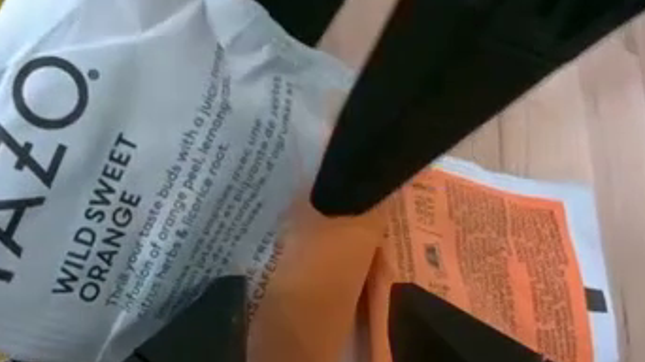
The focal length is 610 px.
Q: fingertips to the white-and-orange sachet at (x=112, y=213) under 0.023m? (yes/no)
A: No
